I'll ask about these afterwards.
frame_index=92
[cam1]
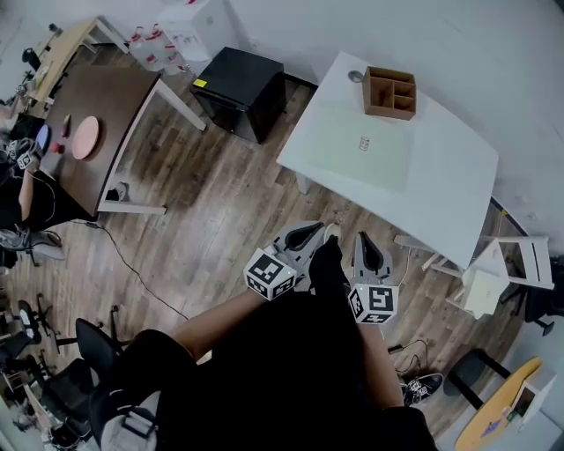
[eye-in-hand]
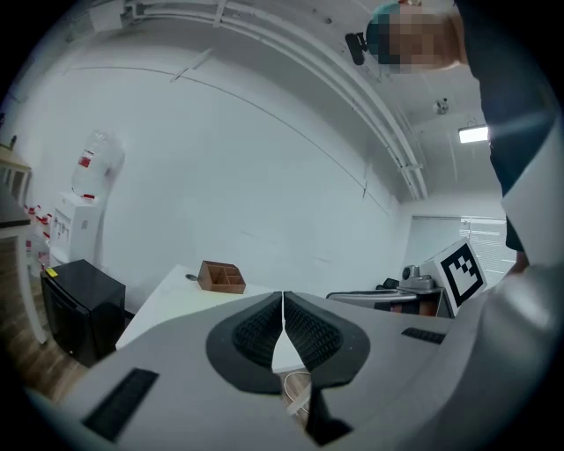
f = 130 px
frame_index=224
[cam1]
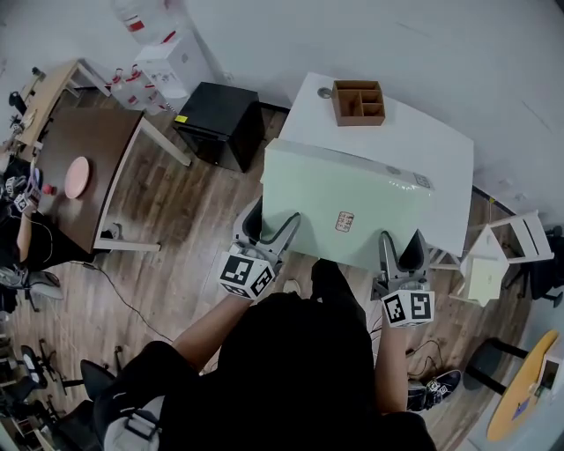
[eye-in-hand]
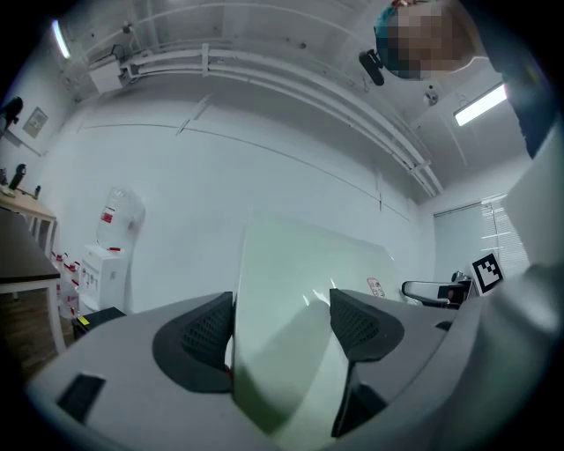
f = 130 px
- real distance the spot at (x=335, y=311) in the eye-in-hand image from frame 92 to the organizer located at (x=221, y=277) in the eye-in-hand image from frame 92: 26.6 in
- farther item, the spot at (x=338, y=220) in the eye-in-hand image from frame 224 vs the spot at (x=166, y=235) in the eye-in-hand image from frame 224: the spot at (x=338, y=220) in the eye-in-hand image from frame 224
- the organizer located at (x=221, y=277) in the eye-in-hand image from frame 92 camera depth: 24.1 in
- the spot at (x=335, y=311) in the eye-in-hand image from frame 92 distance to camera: 2.6 in
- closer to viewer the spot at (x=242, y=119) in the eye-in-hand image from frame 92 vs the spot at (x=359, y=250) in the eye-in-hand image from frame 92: the spot at (x=242, y=119) in the eye-in-hand image from frame 92
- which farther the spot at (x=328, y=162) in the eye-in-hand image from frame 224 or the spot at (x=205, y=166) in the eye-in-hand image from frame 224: the spot at (x=328, y=162) in the eye-in-hand image from frame 224
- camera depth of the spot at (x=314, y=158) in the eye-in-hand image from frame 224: 51.4 in
